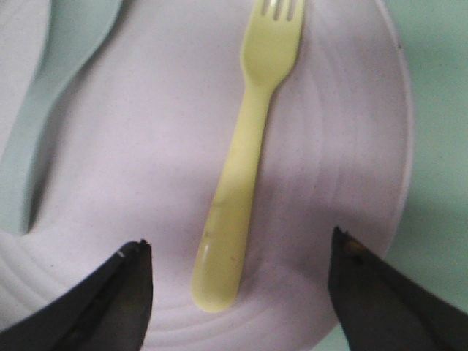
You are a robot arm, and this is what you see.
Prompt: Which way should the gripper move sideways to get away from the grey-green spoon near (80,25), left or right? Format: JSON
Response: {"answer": "right"}

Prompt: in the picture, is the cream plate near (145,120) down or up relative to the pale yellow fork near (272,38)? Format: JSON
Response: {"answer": "down"}

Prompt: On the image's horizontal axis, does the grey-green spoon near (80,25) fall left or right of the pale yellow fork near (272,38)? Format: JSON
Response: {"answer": "left"}

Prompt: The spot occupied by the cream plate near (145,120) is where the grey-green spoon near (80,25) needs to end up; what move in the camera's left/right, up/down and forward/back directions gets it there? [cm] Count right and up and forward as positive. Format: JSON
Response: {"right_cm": 3.0, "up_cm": -4.5, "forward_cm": 0.1}

